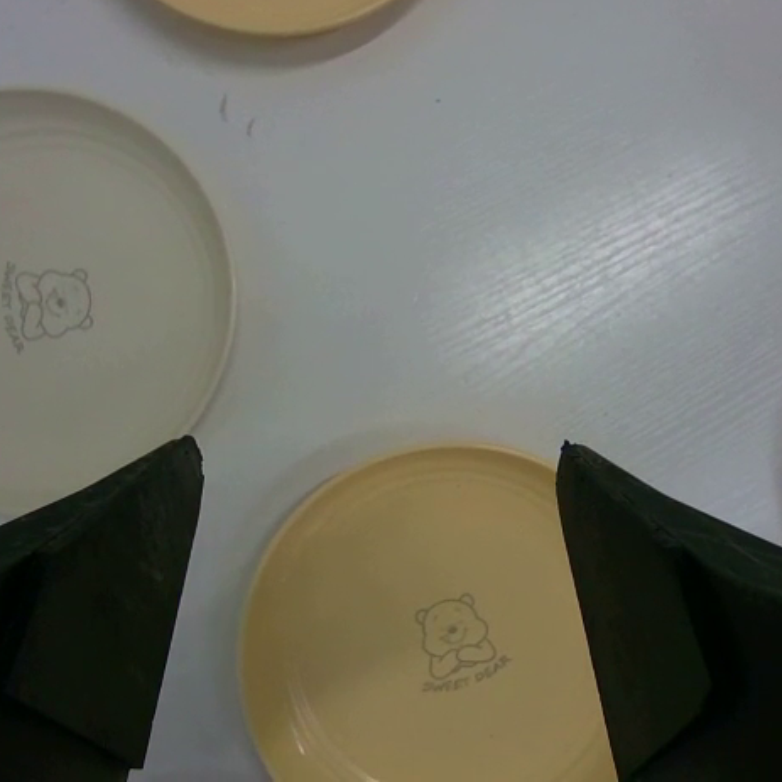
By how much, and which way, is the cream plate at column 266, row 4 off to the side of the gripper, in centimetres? 6.3cm left
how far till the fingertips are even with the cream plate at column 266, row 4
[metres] 0.266m
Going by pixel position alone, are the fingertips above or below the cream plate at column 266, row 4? below
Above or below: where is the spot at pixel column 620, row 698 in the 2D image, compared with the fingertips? below
